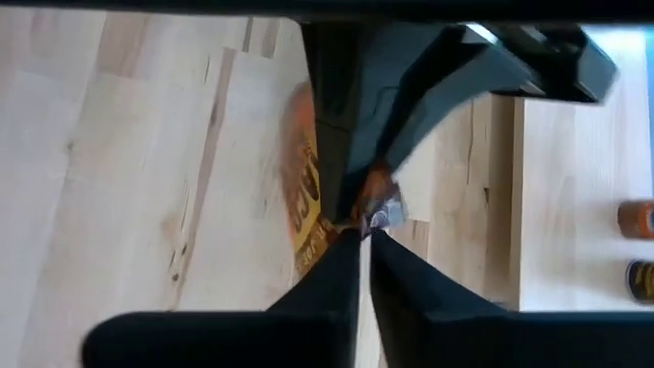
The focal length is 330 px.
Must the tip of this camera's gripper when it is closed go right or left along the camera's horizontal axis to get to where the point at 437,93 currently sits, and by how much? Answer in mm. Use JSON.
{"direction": "right", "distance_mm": 22}

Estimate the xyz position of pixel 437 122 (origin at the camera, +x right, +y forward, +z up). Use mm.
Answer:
(34, 106, 21)

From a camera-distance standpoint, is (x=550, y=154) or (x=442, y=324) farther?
(x=550, y=154)

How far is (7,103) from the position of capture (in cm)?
22.9

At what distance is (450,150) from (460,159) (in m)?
0.01

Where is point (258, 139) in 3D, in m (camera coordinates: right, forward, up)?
(-0.063, 0.282, 0.041)

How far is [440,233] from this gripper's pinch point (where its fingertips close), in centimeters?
24.2

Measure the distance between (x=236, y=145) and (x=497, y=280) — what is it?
29.3cm

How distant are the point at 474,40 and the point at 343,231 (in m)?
0.07

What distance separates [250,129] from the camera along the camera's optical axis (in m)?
0.28

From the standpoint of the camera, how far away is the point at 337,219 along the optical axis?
10.7 centimetres

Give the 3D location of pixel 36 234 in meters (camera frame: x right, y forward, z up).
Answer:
(-0.203, 0.225, -0.033)

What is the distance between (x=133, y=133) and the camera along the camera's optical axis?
0.25m

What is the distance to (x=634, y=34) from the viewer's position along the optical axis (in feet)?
1.30

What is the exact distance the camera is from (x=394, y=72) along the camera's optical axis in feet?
0.30

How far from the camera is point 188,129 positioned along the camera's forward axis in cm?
26.5

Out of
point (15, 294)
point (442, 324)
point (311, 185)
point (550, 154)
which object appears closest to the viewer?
point (442, 324)

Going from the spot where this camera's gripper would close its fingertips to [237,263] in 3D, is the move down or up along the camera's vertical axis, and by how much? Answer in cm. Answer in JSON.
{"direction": "down", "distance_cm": 4.3}

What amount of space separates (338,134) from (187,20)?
25.0 cm

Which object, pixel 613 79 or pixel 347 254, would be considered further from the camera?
pixel 613 79

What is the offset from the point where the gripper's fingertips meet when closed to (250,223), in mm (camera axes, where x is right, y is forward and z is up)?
(-77, 163, -11)

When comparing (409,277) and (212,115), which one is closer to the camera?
(409,277)

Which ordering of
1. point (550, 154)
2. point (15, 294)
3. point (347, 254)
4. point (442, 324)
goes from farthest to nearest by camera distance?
point (550, 154), point (15, 294), point (347, 254), point (442, 324)

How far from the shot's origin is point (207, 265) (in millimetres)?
258

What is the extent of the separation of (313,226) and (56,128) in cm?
23.3

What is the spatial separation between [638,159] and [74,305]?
55.3cm

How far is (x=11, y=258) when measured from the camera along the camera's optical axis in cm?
21.9
